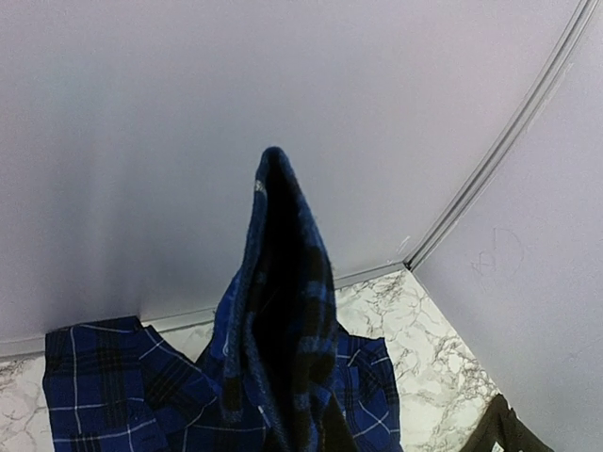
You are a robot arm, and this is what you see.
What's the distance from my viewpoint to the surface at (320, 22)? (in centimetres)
24.3 centimetres
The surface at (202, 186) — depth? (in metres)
0.317 metres
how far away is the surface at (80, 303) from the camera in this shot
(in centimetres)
33.5 centimetres
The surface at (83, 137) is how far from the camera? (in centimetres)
21.0 centimetres
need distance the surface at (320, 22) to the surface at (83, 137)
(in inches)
9.0 inches
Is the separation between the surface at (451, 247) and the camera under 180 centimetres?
yes
